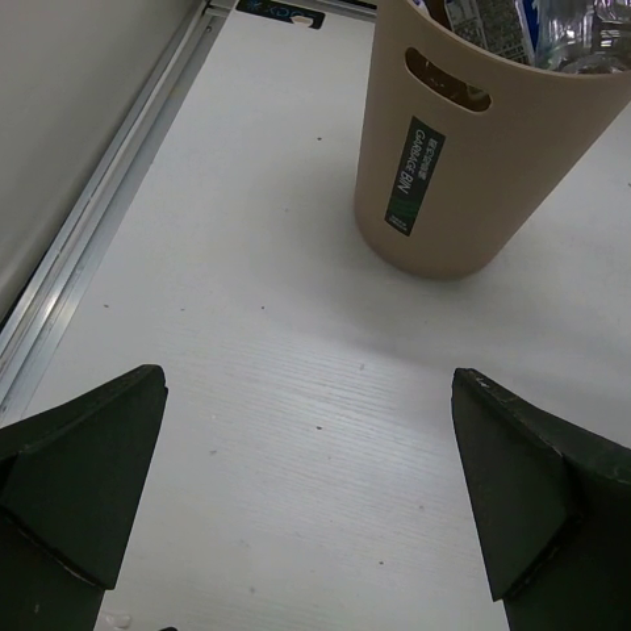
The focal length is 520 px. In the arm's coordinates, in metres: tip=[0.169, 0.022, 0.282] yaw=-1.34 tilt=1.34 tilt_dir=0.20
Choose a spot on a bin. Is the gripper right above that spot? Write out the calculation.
Bin: pixel (452, 176)
Where the gripper would land: (275, 499)
Error right in the image ≈ 0.110 m
Error up in the image ≈ 0.198 m
Image right, in the arm's axes = (cos(yaw), sin(yaw)) = (cos(-1.34), sin(-1.34)) = (0.229, -0.973)
Image up, in the arm's axes = (-sin(yaw), cos(yaw)) = (0.973, 0.229)
Move = error right * image right + error up * image up = 0.110 * (0.229, -0.973) + 0.198 * (0.973, 0.229) = (0.218, -0.062) m
New position = tip + move = (0.169, 0.022) + (0.218, -0.062) = (0.387, -0.040) m
Length of the move = sqrt(0.218^2 + (-0.062)^2) = 0.227 m
Lined up (within 0.02 m)? 0.227 >= 0.02, so no
